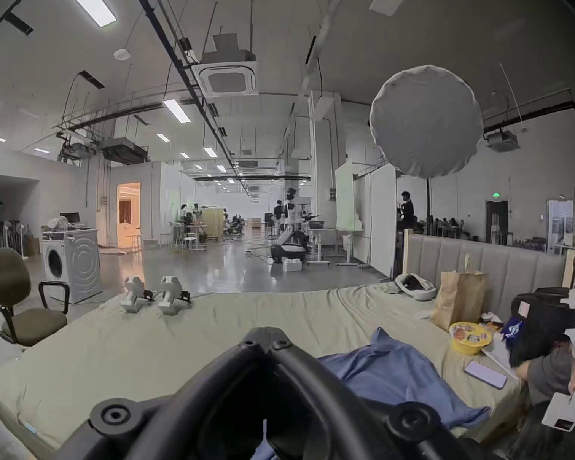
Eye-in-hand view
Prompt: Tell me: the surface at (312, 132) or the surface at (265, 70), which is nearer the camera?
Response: surface at (265, 70)

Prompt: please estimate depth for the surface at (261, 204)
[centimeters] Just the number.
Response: 757

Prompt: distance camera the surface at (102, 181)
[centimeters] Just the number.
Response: 537

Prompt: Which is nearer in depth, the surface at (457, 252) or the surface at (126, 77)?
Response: surface at (457, 252)

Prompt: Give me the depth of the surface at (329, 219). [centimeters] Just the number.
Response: 621

